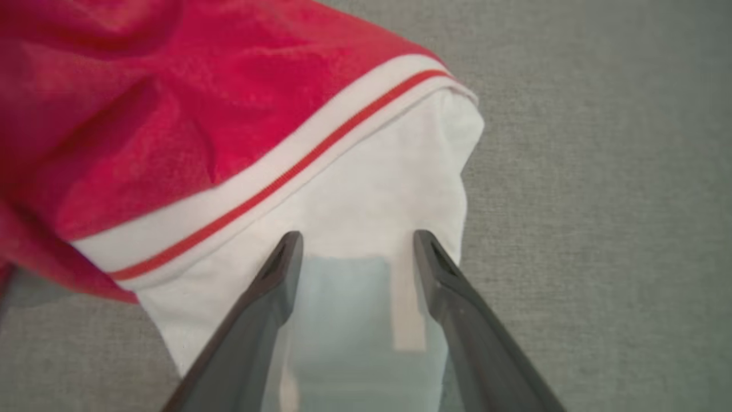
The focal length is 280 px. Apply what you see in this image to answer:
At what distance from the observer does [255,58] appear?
0.089 m

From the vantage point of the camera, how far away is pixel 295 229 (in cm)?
10.1

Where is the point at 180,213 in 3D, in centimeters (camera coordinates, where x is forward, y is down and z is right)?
(8.2, -0.2, -5.6)

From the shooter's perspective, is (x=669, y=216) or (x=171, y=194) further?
(x=669, y=216)

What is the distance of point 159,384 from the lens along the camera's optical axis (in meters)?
0.092

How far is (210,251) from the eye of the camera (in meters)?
0.090

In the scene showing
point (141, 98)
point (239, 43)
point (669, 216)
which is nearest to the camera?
point (141, 98)

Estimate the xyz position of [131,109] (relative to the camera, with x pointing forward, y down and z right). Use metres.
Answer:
(0.067, -0.027, -0.058)

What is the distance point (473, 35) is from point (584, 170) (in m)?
0.082

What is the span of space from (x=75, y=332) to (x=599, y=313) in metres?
0.195

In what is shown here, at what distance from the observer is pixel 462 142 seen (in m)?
0.104

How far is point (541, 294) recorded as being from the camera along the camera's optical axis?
0.107 m

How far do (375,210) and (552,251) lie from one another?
7.3 centimetres

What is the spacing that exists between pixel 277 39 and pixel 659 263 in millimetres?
173

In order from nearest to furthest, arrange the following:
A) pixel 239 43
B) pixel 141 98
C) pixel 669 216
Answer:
pixel 141 98 < pixel 239 43 < pixel 669 216

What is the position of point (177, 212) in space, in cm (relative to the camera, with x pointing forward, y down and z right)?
(8.2, -0.2, -5.6)

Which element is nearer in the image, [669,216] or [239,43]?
[239,43]

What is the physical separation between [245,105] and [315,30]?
1.39 inches

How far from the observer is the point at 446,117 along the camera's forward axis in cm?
9.7

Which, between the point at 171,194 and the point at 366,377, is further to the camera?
the point at 366,377

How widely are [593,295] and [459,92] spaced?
95 millimetres

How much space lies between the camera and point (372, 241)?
0.102 meters

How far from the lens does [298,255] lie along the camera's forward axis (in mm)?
94
